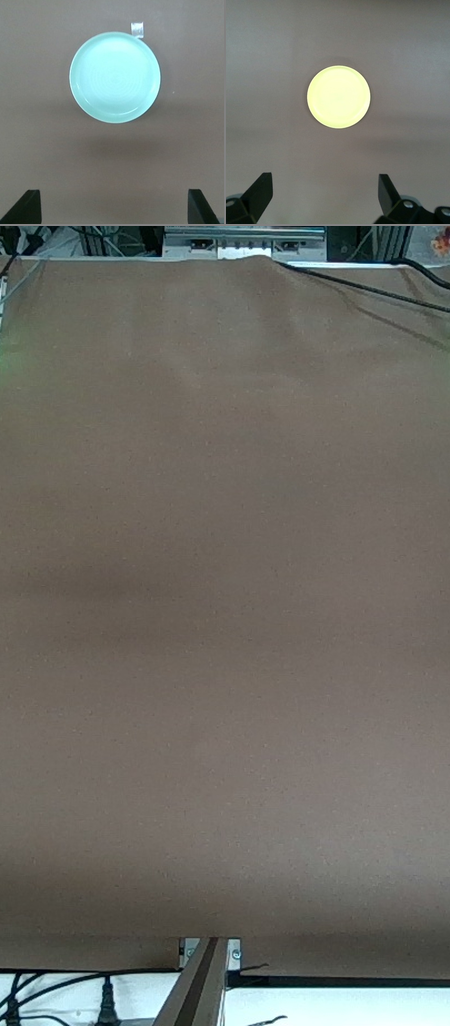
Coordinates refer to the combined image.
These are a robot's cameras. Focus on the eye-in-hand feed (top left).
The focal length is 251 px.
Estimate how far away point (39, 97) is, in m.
0.53
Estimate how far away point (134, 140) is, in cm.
54.7
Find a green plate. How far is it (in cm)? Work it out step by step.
Pixel: (115, 77)
Opposite edges: (99, 34), (130, 121)
Size in the image = sqrt((130 - 99)^2 + (121 - 34)^2) = 92 px
Physical size ≈ 18.7 cm
Distance from the camera = focal length * physical size / size in the image = 251 * 18.7 / 92 = 51.0 cm
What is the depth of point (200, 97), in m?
0.53
